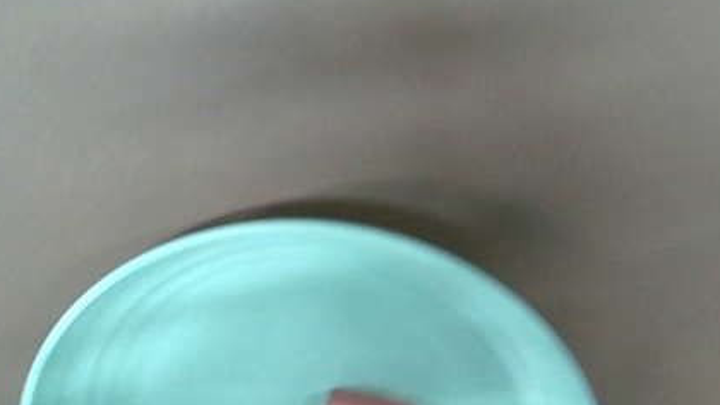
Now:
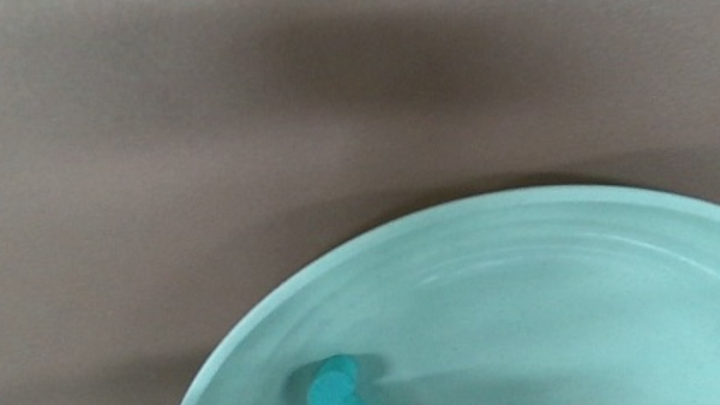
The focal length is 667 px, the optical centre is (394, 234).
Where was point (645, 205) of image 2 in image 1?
[319, 232]
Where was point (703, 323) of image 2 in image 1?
[416, 312]
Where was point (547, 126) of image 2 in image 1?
[280, 173]
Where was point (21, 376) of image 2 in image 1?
out of view
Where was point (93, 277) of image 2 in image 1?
out of view
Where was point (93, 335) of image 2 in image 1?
out of view
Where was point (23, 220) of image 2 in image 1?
out of view
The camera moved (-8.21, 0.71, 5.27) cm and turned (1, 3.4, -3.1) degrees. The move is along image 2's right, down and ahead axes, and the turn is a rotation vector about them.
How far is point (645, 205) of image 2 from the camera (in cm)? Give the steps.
Match in image 1: (319, 232)
Lens distortion: small
Without the rotation = (319, 232) rotated by (-1, -3.4, 3.1) degrees = (279, 239)
Shift in x = 279 - 645 = -366 px
Pixels from centre = 279 - 394 = -115 px
Depth = (focal length * move right - pixels from centre * move ahead) / shift = (667 * (-8.21) - (-115) * 5.27) / (-366) = (-5476.07 - (-606.05)) / (-366) = -4870.02 / (-366) = 13.3 cm
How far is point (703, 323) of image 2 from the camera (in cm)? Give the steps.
Match in image 1: (416, 312)
Lens distortion: small
Without the rotation = (416, 312) rotated by (-1, -3.4, 3.1) degrees = (372, 324)
Shift in x = 372 - 703 = -331 px
Pixels from centre = 372 - 394 = -22 px
Depth = (focal length * move right - pixels from centre * move ahead) / shift = (667 * (-8.21) - (-22) * 5.27) / (-331) = (-5476.07 - (-115.94)) / (-331) = -5360.13 / (-331) = 16.2 cm
